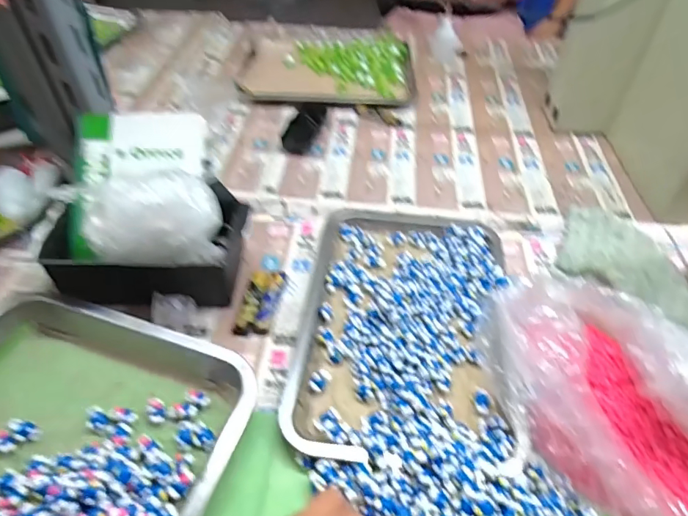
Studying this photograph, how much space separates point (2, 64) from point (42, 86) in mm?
51

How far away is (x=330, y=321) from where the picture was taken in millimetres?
499

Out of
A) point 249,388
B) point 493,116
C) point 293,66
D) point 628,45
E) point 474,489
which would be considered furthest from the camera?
point 293,66

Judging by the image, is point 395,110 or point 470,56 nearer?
point 395,110

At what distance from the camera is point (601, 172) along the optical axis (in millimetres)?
692

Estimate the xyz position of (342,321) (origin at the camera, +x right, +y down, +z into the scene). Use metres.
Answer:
(-0.002, 0.067, 0.500)

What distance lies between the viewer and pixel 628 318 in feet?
1.489

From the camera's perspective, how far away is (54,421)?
16.25 inches

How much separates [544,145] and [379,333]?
1.530 feet

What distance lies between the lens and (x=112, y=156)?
0.525 meters

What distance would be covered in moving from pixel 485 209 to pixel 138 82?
24.77 inches

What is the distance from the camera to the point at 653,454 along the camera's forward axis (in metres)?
0.388

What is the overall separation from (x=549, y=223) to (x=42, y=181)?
647mm

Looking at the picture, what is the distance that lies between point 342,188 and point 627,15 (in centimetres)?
47.3

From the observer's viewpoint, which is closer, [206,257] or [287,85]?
[206,257]

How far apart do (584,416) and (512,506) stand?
0.293 feet

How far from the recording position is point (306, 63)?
3.015 feet

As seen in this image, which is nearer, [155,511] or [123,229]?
[155,511]

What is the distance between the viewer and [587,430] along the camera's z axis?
1.198 ft

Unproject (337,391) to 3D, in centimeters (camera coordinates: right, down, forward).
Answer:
(-0.7, 12.6, 44.7)

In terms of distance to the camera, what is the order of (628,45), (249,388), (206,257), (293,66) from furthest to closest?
(293,66) > (628,45) > (206,257) > (249,388)

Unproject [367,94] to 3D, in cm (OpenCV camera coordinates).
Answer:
(4.2, -29.5, 85.1)

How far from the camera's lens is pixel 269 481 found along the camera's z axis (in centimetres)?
39.0
